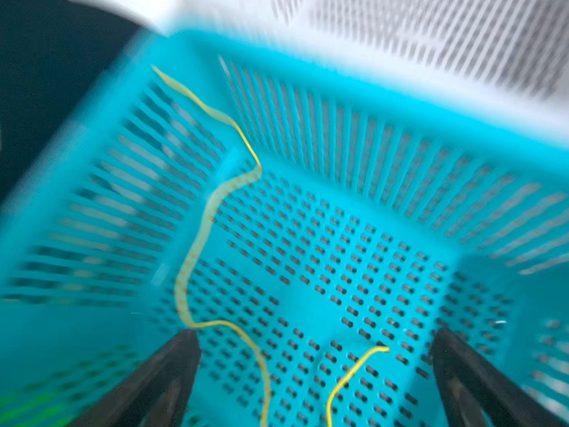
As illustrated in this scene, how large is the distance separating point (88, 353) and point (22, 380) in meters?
0.035

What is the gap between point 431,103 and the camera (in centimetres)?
11.2

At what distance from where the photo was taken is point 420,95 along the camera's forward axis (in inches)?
4.53

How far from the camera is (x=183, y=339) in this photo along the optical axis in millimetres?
94

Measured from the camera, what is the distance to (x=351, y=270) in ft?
0.659

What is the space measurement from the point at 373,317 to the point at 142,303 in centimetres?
20.4

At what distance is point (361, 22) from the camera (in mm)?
265

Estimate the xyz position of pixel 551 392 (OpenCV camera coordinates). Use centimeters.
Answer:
(15.1, 9.5, 12.6)

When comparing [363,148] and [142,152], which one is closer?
[363,148]

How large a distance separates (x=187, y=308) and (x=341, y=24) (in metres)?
0.323

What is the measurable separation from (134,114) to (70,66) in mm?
87

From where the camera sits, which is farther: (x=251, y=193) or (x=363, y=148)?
(x=251, y=193)

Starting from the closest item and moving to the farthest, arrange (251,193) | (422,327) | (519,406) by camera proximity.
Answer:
(519,406) < (422,327) < (251,193)

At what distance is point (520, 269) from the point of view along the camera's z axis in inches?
5.97

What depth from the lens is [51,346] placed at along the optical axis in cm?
19.5

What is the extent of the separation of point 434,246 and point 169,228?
0.230 metres

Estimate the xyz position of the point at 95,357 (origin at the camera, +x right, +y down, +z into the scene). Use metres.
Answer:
(-0.142, 0.102, 0.207)

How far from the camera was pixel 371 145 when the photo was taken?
148mm

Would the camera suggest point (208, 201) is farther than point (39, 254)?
Yes

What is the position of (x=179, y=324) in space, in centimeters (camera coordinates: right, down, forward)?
(-8.9, 9.0, 22.9)

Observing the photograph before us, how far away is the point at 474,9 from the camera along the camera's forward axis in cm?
22.8

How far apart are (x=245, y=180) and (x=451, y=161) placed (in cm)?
18.0

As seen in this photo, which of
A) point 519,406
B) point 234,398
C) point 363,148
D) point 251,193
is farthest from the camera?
point 251,193
